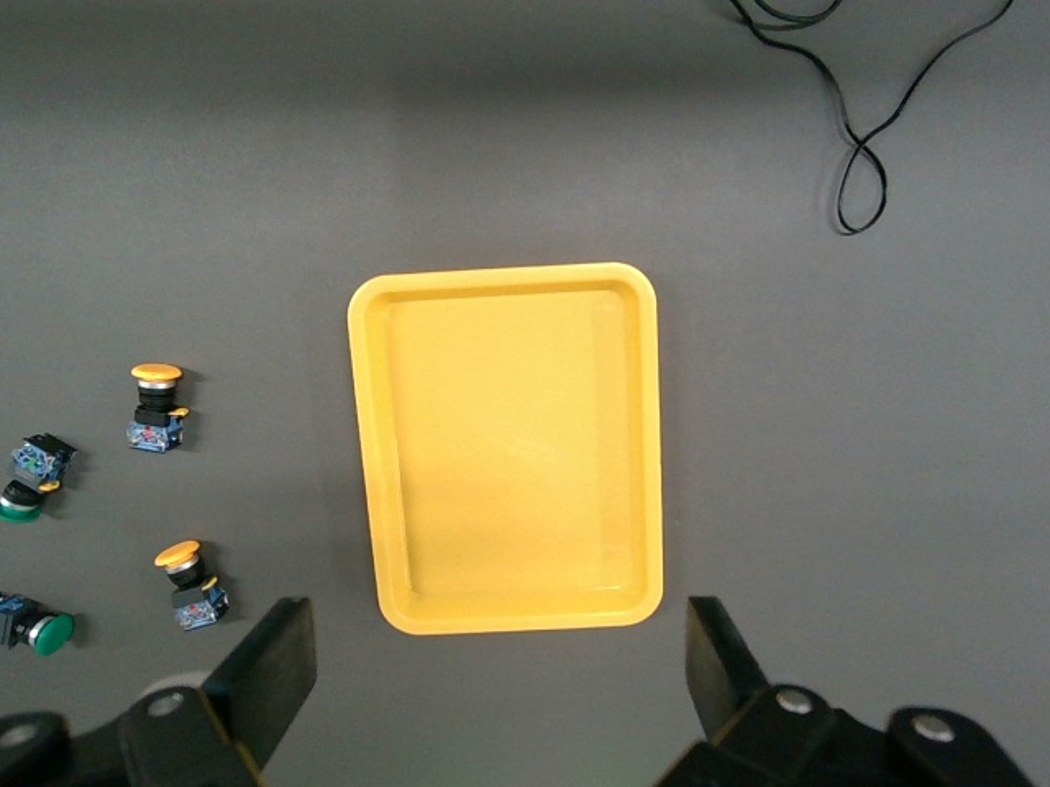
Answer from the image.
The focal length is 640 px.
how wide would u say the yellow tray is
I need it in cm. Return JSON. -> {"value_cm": 26.7}
